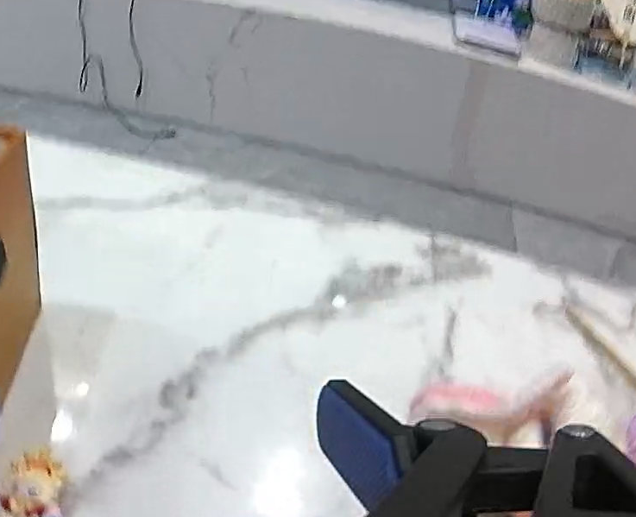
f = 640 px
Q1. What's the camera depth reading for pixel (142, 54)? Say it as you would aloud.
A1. one hundred thirty-four centimetres

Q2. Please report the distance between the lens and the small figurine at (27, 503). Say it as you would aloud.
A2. twenty-four centimetres

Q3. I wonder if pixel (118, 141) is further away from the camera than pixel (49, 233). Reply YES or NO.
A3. YES

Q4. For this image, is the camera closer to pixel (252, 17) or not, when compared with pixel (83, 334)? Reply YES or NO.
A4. NO

